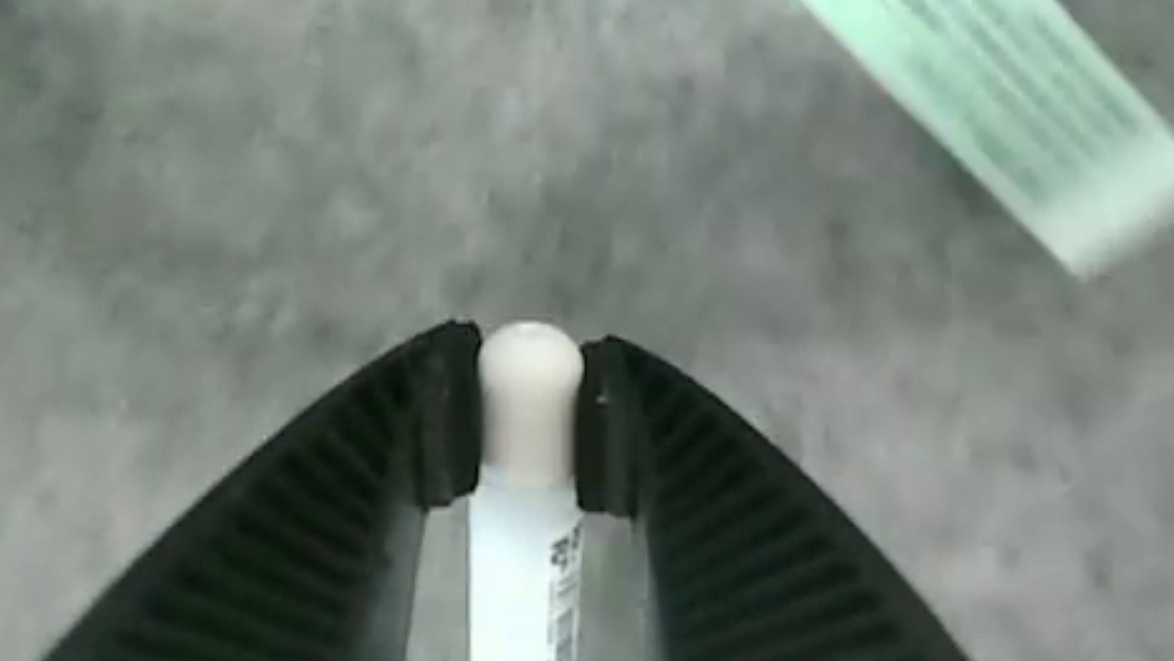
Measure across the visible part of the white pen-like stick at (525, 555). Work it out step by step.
Actual size ≈ 1.3 cm
Opposite edges: (468, 555), (580, 556)
Size in the image = sqrt((580 - 468)^2 + (556 - 555)^2) = 112 px
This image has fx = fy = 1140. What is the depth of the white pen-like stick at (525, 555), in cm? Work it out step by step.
Distance = focal length * actual size / size in the image = 1140 * 1.3 / 112 = 13.2 cm
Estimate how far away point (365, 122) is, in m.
0.124
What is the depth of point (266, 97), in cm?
12.4
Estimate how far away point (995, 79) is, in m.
0.115
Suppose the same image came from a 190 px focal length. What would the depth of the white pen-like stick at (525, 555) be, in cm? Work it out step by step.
Distance = focal length * actual size / size in the image = 190 * 1.3 / 112 = 2.2 cm
